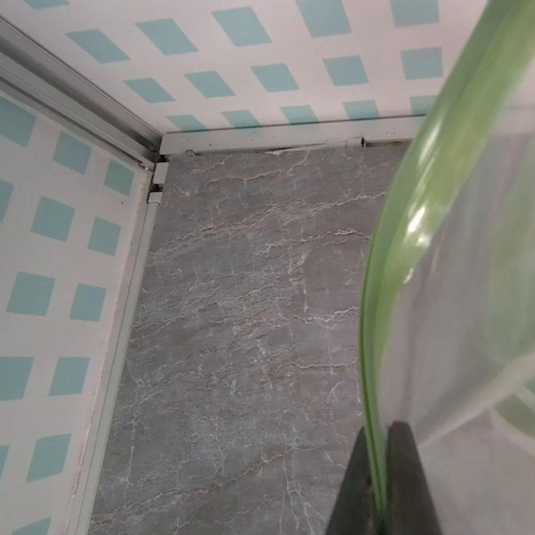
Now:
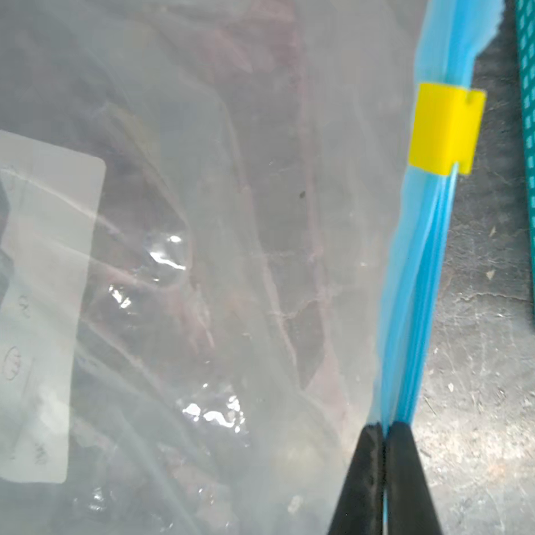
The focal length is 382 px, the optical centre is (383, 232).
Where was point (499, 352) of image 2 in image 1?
out of view
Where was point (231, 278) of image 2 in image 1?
out of view
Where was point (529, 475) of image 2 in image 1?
out of view
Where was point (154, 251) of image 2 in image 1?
out of view
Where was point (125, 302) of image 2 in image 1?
out of view
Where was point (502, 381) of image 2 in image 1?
out of view
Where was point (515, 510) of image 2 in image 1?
out of view
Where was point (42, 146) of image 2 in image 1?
out of view
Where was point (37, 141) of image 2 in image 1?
out of view
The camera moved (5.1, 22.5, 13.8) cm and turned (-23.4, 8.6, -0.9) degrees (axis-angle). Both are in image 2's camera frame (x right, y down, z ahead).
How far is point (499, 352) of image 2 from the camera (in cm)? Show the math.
Same point in image 1: out of view, so can't triangulate
Estimated depth ≈ 23.1 cm
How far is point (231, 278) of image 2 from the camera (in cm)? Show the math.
Same point in image 1: out of view, so can't triangulate
Estimated depth ≈ 21.2 cm
